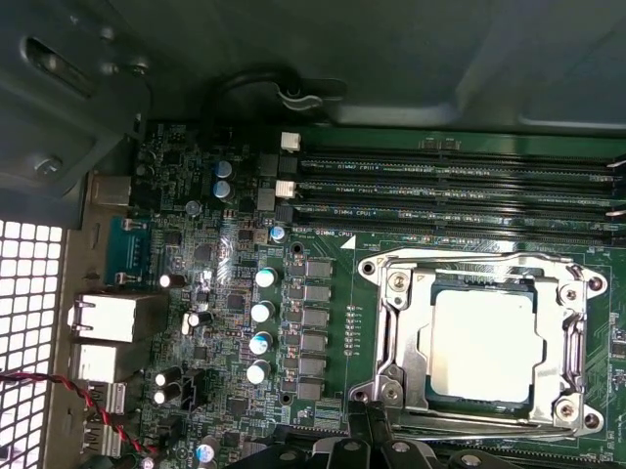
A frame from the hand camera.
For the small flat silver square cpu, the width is 0.044 meters.
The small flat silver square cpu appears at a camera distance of 0.155 meters.
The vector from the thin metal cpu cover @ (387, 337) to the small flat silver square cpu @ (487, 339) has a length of 0.040 meters.
